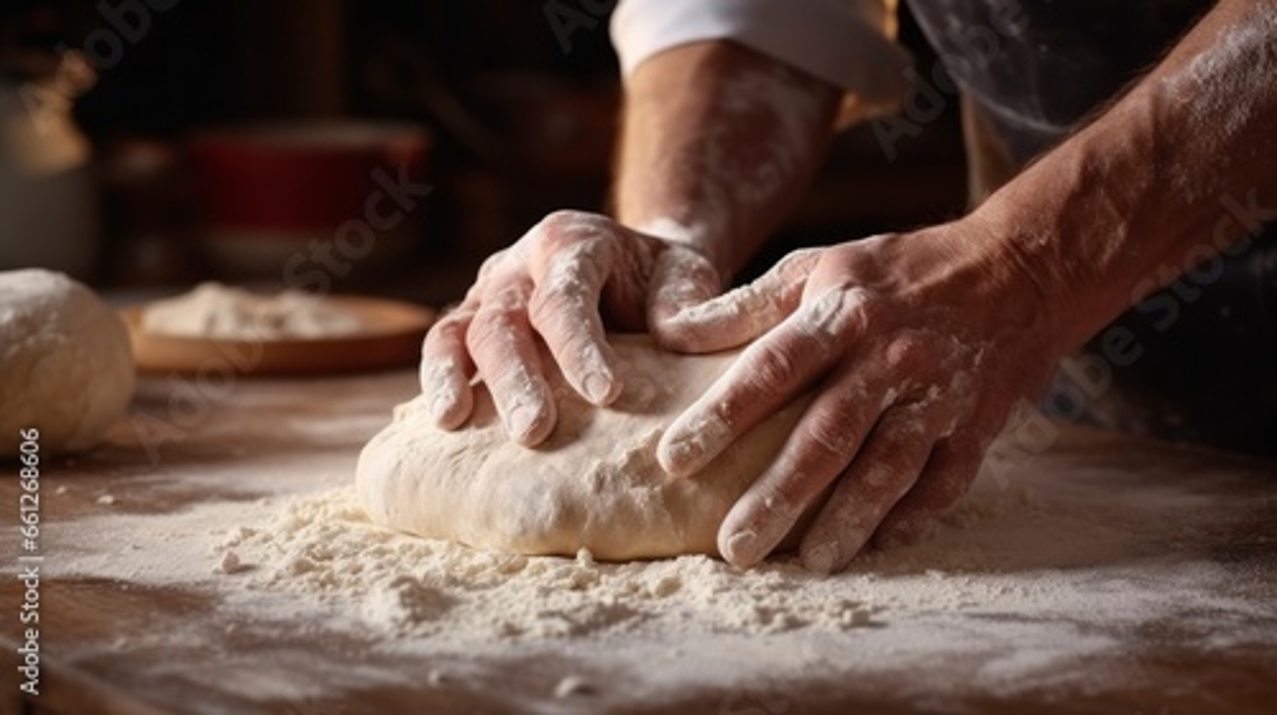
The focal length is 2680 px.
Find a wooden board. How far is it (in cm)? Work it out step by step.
Position in the image: (292, 353)
Opposite edges: (134, 356), (425, 333)
Apparent size = sqrt((425 - 134)**2 + (356 - 333)**2) = 292 px
True size ~ 21.8 cm
Distance from the camera = focal length * true size / apparent size = 2680 * 21.8 / 292 = 200.1 cm
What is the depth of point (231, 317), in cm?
203.2
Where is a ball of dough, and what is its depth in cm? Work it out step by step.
Position in the image: (570, 468)
Opposite edges: (361, 494), (785, 437)
Apparent size = sqrt((785 - 361)**2 + (494 - 437)**2) = 428 px
True size ~ 23.2 cm
Distance from the camera = focal length * true size / apparent size = 2680 * 23.2 / 428 = 145.3 cm
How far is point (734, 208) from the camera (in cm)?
177.7
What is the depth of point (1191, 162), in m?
1.51
